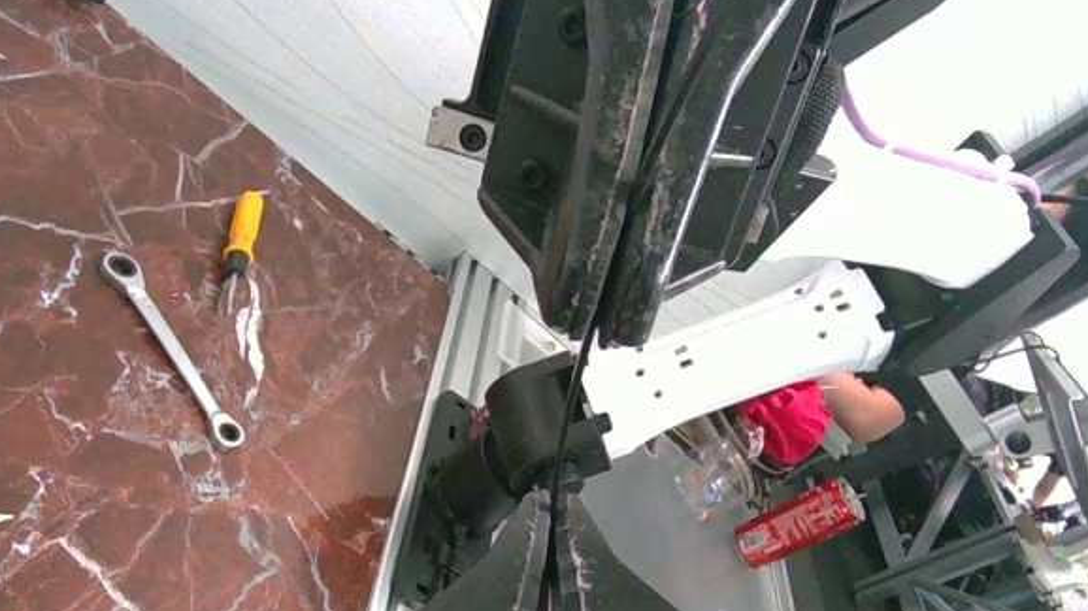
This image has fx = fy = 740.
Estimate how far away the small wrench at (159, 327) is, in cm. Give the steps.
Real size ≈ 13.8 cm
Opposite edges: (108, 252), (239, 445)
Size in pixels = sqrt((239 - 108)^2 + (445 - 252)^2) = 233 px
Depth = focal length * real size / size in pixels = 740 * 13.8 / 233 = 43.8 cm
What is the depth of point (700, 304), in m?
0.828
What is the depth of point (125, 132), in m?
0.498
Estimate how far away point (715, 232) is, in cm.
16.1
